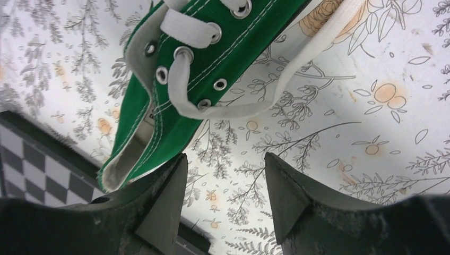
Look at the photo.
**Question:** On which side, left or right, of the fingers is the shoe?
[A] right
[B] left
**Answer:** [B] left

